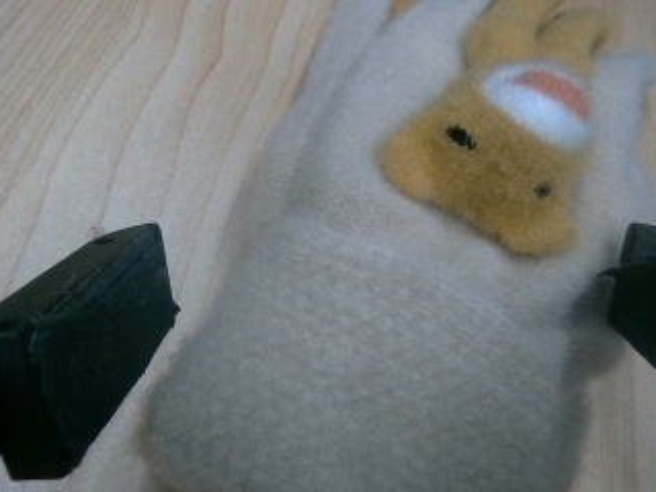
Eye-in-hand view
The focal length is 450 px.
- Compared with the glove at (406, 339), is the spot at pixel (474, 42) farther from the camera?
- Yes
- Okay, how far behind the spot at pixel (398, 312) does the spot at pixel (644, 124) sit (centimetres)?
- 8.6 centimeters
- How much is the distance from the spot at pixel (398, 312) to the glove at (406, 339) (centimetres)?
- 0.5 centimeters
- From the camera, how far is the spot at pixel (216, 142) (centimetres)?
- 13.7 centimeters
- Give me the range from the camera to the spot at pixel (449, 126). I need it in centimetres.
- 8.0 centimeters
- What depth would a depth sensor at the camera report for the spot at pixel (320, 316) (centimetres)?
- 7.5 centimeters
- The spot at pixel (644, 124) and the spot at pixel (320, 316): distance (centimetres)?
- 15.9 centimeters
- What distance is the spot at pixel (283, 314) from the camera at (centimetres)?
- 7.6 centimeters
